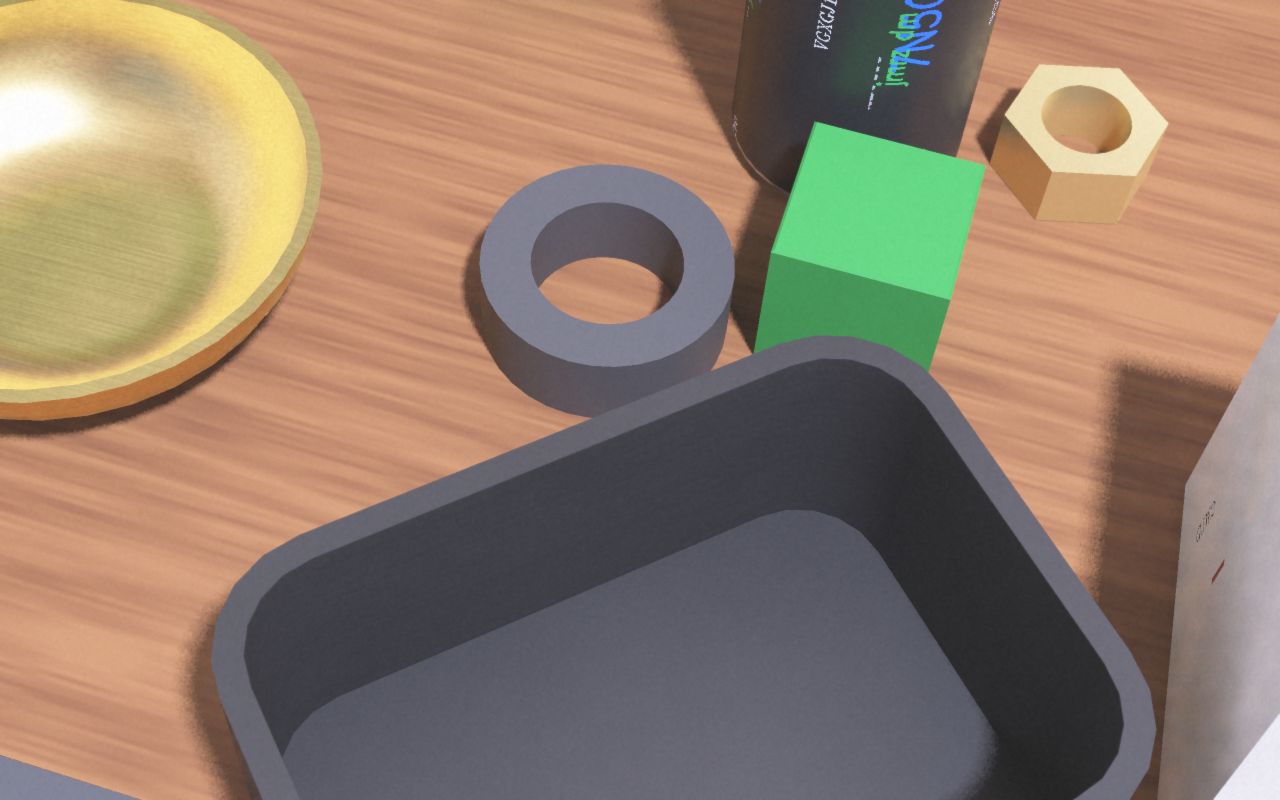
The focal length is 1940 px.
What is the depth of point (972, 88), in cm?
41.8
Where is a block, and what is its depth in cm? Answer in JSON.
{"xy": [869, 244], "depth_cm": 38.6}
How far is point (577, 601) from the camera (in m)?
0.376
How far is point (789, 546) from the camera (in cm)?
38.5
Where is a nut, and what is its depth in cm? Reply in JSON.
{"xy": [1089, 118], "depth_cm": 44.8}
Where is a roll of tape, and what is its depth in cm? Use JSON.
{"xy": [605, 228], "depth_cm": 41.9}
